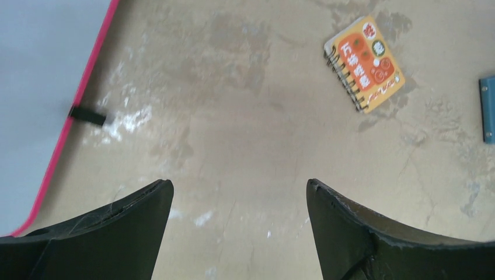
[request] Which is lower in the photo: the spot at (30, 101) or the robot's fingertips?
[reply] the robot's fingertips
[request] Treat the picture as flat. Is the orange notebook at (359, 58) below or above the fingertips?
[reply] above
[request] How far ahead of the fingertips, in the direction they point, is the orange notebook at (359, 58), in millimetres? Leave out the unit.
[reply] 211
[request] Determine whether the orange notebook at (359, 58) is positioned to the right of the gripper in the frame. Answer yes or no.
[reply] yes
